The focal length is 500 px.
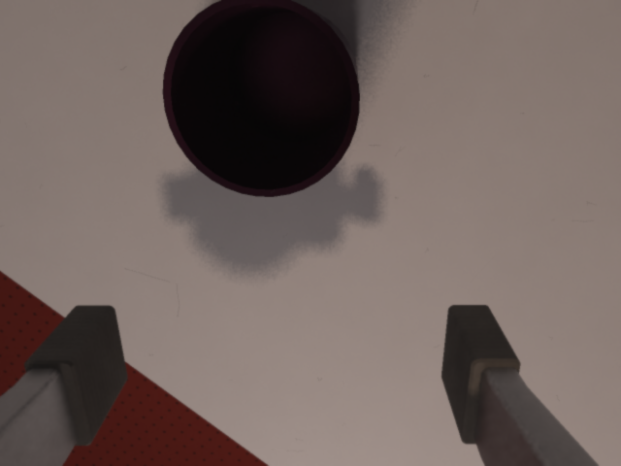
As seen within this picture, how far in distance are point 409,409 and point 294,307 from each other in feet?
0.37

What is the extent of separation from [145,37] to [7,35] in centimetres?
7.5

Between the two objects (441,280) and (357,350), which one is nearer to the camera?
(441,280)

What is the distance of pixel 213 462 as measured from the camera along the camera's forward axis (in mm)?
1479

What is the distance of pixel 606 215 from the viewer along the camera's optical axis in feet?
0.94

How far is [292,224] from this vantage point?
30.5 cm

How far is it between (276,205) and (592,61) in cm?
18.8

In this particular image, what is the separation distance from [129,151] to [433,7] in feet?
0.61

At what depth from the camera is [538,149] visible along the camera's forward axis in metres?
0.28

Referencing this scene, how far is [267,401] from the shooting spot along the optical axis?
35.6 cm

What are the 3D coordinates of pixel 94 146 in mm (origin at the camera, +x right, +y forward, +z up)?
(-124, 297, 50)

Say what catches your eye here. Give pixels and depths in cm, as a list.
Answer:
- mug [262, 95]: 27.4 cm

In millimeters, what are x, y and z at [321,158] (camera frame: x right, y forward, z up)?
(5, 214, 31)

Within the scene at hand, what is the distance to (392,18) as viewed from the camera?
0.26 metres

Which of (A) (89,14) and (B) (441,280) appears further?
(B) (441,280)

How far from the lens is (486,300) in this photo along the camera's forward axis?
12.34 inches

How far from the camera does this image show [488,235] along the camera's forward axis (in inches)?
11.71

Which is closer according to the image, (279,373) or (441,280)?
(441,280)
